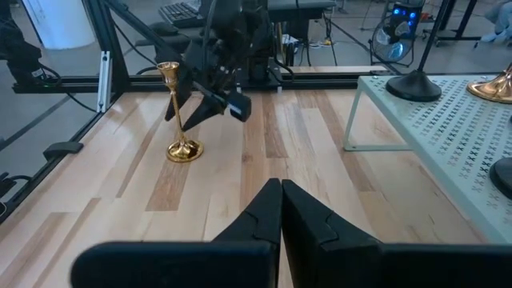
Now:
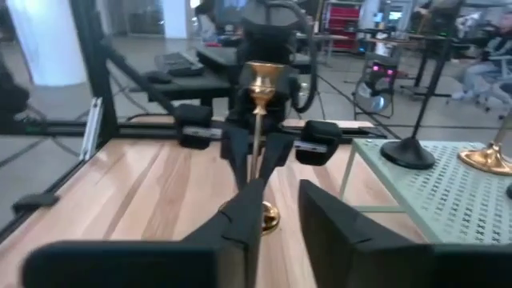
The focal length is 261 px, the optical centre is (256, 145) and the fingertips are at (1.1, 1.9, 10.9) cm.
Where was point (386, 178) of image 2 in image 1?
[390, 113]
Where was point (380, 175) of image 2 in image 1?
[385, 111]
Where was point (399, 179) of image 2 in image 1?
[403, 112]
